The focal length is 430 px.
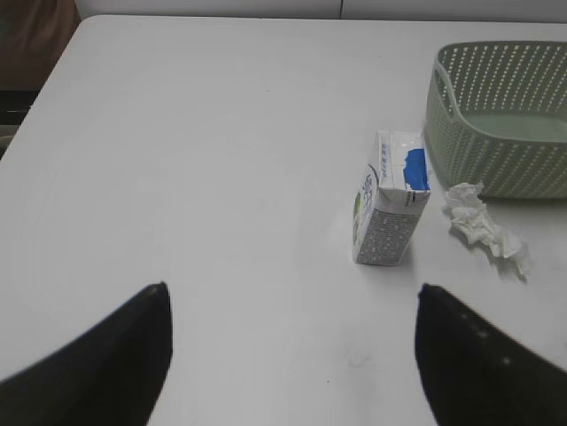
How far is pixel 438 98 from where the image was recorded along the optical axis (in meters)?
0.427

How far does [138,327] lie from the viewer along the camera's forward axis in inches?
3.82

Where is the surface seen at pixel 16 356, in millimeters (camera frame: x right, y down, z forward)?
(-206, 119, 335)

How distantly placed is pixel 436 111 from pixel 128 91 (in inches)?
14.41

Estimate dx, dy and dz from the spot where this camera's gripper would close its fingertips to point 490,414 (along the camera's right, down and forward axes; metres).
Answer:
(0.035, 0.006, -0.040)

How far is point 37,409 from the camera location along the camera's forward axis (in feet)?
0.212

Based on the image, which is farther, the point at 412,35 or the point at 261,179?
the point at 412,35

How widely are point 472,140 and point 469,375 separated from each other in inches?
12.90

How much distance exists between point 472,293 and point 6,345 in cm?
38.1

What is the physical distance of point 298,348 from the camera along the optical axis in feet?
1.128

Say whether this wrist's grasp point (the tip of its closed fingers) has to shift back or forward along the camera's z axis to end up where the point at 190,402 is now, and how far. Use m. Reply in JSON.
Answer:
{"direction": "forward", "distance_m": 0.197}

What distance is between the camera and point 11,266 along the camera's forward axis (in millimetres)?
386

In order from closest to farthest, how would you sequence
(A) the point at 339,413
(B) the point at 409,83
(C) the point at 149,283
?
(A) the point at 339,413, (C) the point at 149,283, (B) the point at 409,83

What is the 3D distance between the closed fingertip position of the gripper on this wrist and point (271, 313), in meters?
0.250

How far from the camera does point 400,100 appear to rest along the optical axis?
1.773ft

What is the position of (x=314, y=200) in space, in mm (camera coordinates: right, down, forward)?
(28, -1, 439)

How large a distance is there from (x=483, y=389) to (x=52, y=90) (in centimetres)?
59.1

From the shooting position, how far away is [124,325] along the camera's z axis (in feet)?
0.306

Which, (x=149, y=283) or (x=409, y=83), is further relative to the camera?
(x=409, y=83)

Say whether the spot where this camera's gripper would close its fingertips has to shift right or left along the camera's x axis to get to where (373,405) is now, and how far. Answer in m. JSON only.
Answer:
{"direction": "right", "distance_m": 0.061}

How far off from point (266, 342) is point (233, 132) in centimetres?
24.9

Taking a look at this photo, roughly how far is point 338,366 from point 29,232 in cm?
30.5

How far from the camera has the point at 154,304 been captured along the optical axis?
0.106 m

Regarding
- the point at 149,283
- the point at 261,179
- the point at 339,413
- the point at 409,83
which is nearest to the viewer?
the point at 339,413

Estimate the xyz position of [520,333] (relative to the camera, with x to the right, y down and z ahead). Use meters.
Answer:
(0.189, 0.107, 0.355)

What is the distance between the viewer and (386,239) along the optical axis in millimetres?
355
